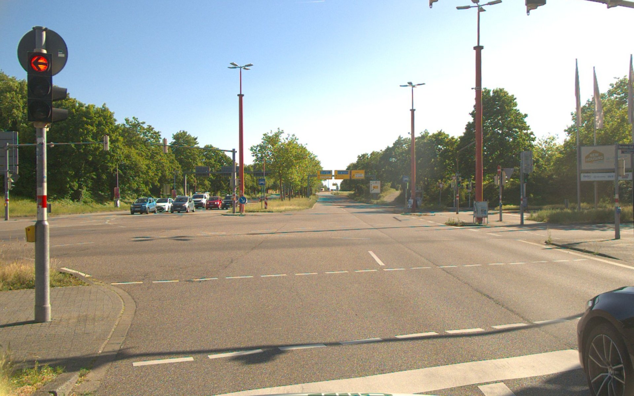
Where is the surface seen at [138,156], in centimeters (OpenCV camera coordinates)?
(-2662, -534, 7719)

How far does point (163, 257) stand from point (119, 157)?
59211mm

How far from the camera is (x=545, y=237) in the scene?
2031 centimetres

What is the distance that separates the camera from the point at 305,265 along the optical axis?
39.8ft

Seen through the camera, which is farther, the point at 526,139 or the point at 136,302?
the point at 526,139

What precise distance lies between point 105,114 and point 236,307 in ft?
211

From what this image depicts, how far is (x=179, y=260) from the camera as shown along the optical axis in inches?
508

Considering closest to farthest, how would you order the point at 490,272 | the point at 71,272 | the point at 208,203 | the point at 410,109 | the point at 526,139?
the point at 71,272, the point at 490,272, the point at 410,109, the point at 208,203, the point at 526,139

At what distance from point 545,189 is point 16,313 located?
225ft

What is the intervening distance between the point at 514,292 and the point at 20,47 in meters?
8.09

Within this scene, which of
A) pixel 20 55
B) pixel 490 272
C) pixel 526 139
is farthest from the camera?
pixel 526 139

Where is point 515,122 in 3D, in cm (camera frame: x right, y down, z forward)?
(2335, -829, 6429)

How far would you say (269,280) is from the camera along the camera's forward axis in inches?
403

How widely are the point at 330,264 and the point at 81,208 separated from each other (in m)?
55.0

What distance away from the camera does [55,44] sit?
267 inches

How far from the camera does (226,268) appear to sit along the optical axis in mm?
11676

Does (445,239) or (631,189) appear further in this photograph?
(631,189)

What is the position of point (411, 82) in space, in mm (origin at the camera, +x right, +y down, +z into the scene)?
(9030, -10813, 54108)

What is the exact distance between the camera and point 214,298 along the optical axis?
27.1 feet

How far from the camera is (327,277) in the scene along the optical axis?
34.5 feet

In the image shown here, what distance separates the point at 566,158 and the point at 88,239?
55955mm

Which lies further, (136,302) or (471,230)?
(471,230)

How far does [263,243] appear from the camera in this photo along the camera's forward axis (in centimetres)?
1772
